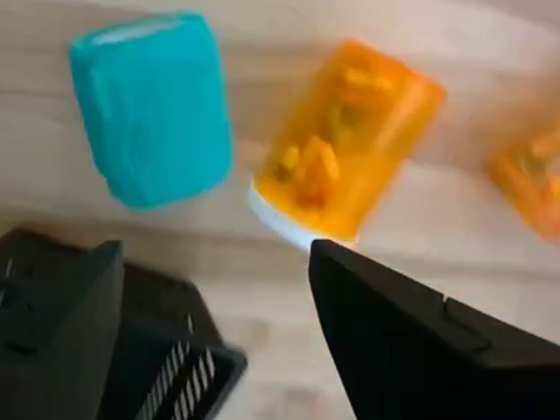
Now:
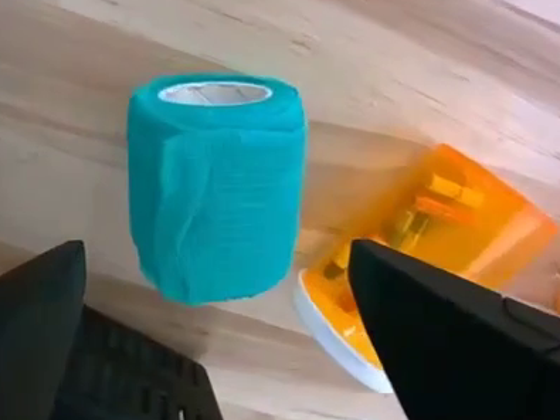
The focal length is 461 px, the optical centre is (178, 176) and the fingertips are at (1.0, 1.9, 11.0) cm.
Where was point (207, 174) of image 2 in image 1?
[132, 90]
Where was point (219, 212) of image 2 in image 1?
[153, 123]
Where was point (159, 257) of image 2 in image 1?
[117, 173]
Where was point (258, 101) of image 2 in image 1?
[171, 29]
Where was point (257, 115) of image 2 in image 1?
[167, 36]
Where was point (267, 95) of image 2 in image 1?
[179, 24]
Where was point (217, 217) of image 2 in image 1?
[153, 128]
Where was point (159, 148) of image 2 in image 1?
[91, 80]
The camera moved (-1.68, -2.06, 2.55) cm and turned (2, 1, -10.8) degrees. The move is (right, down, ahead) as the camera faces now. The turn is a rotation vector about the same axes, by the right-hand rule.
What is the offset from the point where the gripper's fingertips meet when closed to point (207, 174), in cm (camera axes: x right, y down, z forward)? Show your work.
Match in image 1: (132, 90)
Lens distortion: small
Corrected for the turn = (132, 90) rotated by (-2, -1, 10.8) degrees = (140, 99)
Shift in y = 99 - 174 = -75 px
Pixels from centre = 99 - 176 = -77 px
Depth = (focal length * move down - pixels from centre * move ahead) / shift = (461 * (-2.06) - (-77) * 2.55) / (-75) = (-949.66 - (-196.35)) / (-75) = -753.31 / (-75) = 10.0 cm
Right of the camera = (x - centre x) * depth / focal length = (207 - 178) * 10.0 / 461 = 0.6 cm
Down from the camera = (y - centre y) * depth / focal length = (174 - 176) * 10.0 / 461 = 0.0 cm
From the fingertips = (right, down, depth) - fingertips = (0.6, 0.0, 10.0) - (1.0, 1.9, 11.0) = (-0.4, -1.9, -1.0) cm
Between the fingers? no
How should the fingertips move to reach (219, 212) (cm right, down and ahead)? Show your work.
Match in image 1: (153, 123)
Lens distortion: small
Corrected for the turn = (153, 123) rotated by (-2, -1, 10.8) degrees = (154, 135)
Shift in y = 135 - 212 = -77 px
Pixels from centre = 135 - 176 = -41 px
Depth = (focal length * move down - pixels from centre * move ahead) / shift = (461 * (-2.06) - (-41) * 2.55) / (-77) = (-949.66 - (-104.55)) / (-77) = -845.11 / (-77) = 11.0 cm
Right of the camera = (x - centre x) * depth / focal length = (219 - 178) * 11.0 / 461 = 1.0 cm
Down from the camera = (y - centre y) * depth / focal length = (212 - 176) * 11.0 / 461 = 0.9 cm
From the fingertips = (right, down, depth) - fingertips = (1.0, 0.9, 11.0) - (1.0, 1.9, 11.0) = (0.0, -1.0, 0.0) cm
Between the fingers? yes
